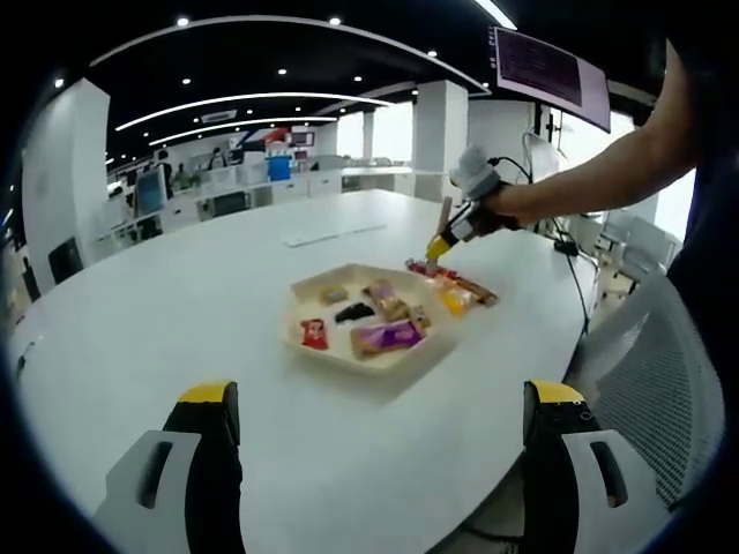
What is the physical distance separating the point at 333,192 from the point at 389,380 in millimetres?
2583

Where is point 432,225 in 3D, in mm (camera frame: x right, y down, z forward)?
(169, -171, 742)

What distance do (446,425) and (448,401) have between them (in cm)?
2.9

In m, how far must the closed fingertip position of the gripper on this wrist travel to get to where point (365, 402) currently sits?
0.112

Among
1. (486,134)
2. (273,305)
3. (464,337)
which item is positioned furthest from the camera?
(486,134)

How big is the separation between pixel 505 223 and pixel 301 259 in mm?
399

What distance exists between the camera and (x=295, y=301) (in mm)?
327

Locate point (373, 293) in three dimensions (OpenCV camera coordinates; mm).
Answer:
(-7, 19, 343)

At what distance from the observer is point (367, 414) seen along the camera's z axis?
0.201 meters

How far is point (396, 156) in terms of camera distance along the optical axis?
526.8 cm

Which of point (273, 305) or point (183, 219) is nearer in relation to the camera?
point (273, 305)

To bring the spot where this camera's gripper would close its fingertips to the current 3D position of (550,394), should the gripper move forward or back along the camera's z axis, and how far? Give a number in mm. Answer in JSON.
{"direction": "back", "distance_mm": 46}

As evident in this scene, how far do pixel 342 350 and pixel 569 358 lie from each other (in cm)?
30.4

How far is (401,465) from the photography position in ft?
0.509

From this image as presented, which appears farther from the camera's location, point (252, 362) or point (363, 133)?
point (363, 133)

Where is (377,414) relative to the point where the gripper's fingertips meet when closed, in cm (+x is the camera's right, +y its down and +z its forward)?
(0.1, 7.4, 7.6)

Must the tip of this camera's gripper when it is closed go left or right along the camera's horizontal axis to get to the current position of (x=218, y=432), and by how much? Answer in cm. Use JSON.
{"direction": "left", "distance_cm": 5.2}

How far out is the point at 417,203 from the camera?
1038mm

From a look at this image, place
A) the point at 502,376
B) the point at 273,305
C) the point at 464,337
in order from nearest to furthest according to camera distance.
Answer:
the point at 502,376
the point at 464,337
the point at 273,305

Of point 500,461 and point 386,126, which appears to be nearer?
point 500,461

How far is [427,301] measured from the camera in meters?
0.334

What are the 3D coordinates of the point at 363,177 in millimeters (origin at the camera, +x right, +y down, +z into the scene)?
(-233, -1539, 3429)

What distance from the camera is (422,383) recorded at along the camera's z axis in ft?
0.768

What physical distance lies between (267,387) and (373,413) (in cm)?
11.3

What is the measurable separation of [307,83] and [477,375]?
5.810 m

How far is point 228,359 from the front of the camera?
0.244 meters

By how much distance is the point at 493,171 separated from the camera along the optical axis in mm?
318
